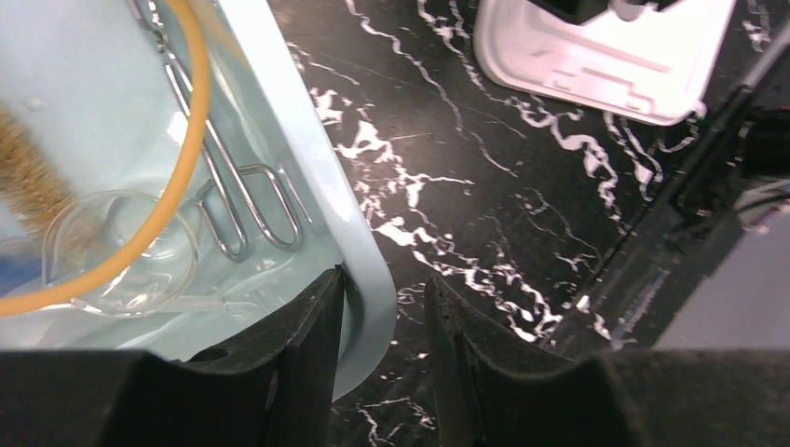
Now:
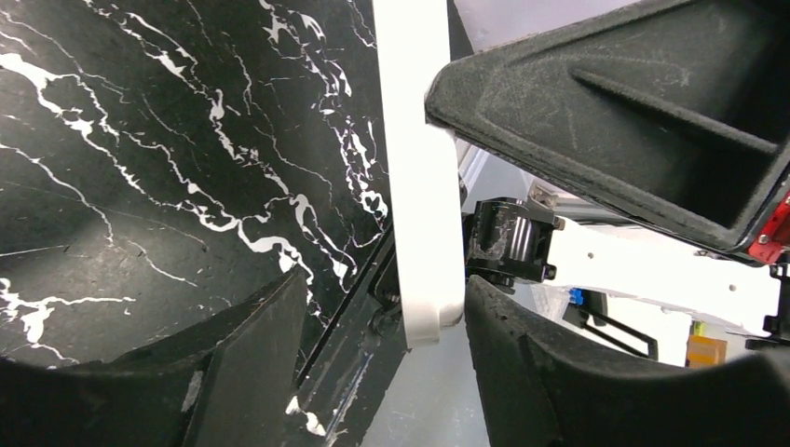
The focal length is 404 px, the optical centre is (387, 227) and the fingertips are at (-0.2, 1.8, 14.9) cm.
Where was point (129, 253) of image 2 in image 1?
[472, 143]
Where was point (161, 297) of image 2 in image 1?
[490, 183]
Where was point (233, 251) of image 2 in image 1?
[547, 147]
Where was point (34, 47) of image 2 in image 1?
out of view
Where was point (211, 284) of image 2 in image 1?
[528, 176]
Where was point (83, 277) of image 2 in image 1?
[441, 160]
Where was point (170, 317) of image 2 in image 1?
[496, 201]
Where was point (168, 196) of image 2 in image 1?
[499, 93]
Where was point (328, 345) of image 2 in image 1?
[623, 252]
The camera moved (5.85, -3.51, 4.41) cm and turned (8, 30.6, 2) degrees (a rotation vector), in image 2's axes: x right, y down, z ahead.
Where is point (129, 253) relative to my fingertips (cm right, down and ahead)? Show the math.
Match in image 1: (472, 143)
Lens distortion: small
Corrected for the turn = (472, 143) rotated by (-8, -30.6, -2) degrees = (248, 201)
Shift in x = 248 - 129 = 119 px
Pixels from centre = 248 - 387 = -139 px
Depth = (focal length · move right - pixels from centre · move ahead) / shift = (404 · 5.85 - (-139) · 4.41) / 119 = (2363.4 - (-612.99)) / 119 = 2976.39 / 119 = 25.0 cm
Right of the camera ≈ -16.2 cm
Down from the camera ≈ 1.6 cm
From the fingertips = (right, down, depth) - fingertips = (-16.2, 1.6, 25.0) - (-0.2, 1.8, 14.9) = (-16.0, -0.2, 10.1) cm
Would the fingertips close on that exact spot? no
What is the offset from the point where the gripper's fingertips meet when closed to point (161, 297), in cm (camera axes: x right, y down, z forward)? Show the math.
Match in image 1: (490, 183)
Lens distortion: small
Corrected for the turn = (490, 183) rotated by (-8, -30.6, -2) degrees = (268, 241)
Shift in x = 268 - 161 = 107 px
Pixels from centre = 268 - 387 = -119 px
Depth = (focal length · move right - pixels from centre · move ahead) / shift = (404 · 5.85 - (-119) · 4.41) / 107 = (2363.4 - (-524.79)) / 107 = 2888.19 / 107 = 27.0 cm
Right of the camera ≈ -15.3 cm
Down from the camera ≈ 4.7 cm
From the fingertips = (right, down, depth) - fingertips = (-15.3, 4.7, 27.0) - (-0.2, 1.8, 14.9) = (-15.1, 2.9, 12.1) cm
Would the fingertips close on that exact spot? no
